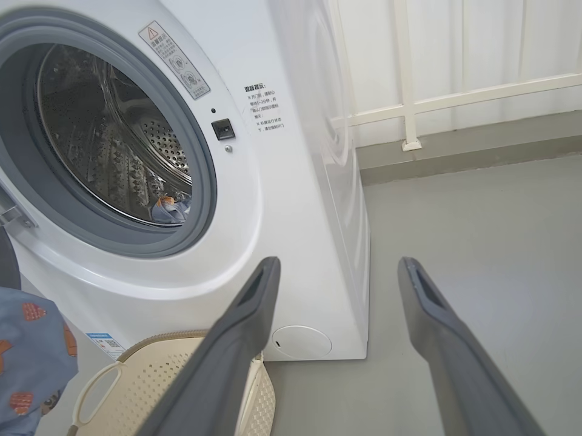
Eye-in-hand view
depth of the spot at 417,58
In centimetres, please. Approx. 96.5 cm.
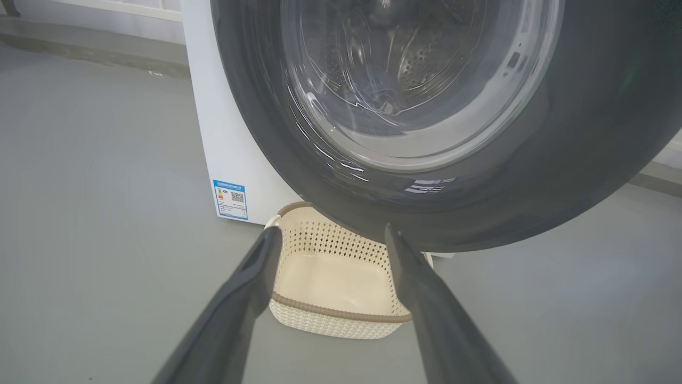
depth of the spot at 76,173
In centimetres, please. Approx. 62.3 cm.
